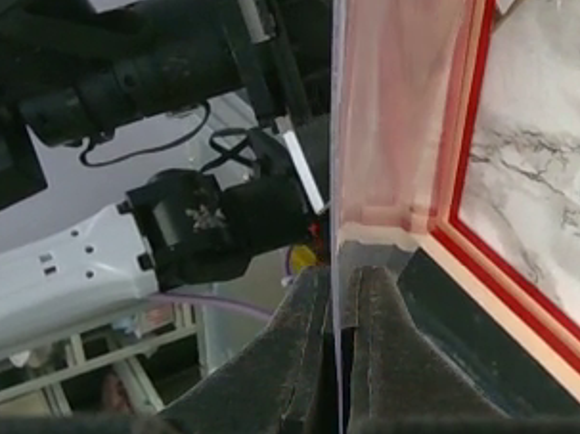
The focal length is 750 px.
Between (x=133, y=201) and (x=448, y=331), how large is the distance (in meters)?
0.255

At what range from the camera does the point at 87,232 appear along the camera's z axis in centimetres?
57.2

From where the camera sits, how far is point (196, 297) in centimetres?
60.4

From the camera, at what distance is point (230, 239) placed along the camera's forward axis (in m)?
0.596

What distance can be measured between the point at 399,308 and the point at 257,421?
43 mm

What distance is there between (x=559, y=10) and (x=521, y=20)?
0.027 meters

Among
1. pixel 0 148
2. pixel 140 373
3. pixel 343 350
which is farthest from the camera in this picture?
pixel 140 373

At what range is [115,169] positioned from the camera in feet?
2.852

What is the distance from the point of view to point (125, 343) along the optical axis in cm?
286.2

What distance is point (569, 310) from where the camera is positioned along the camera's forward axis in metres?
0.395

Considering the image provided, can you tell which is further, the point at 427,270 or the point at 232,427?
the point at 427,270

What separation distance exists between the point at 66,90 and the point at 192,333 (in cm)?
257.0

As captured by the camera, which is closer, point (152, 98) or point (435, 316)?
point (152, 98)

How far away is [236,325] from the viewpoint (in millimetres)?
950

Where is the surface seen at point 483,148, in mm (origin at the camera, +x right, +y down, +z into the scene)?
(111, -39, 421)

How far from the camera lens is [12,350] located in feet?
1.856

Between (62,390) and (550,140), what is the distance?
2.838 metres

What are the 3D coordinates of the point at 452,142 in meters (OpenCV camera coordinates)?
(0.096, -0.044, 0.433)

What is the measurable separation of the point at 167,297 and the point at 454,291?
227mm

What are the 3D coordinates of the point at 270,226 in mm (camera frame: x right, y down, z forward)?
(-14, 7, 622)

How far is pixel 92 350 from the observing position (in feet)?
9.381

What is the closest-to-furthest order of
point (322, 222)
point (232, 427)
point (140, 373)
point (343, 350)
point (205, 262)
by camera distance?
point (232, 427) < point (343, 350) < point (205, 262) < point (322, 222) < point (140, 373)

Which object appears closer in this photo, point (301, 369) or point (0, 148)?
point (301, 369)
